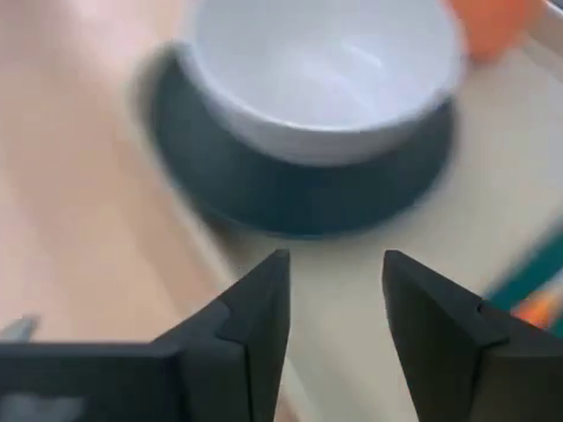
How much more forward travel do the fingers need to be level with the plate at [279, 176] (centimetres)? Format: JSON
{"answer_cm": 12.1}
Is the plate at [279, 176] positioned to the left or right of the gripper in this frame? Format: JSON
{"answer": "left"}
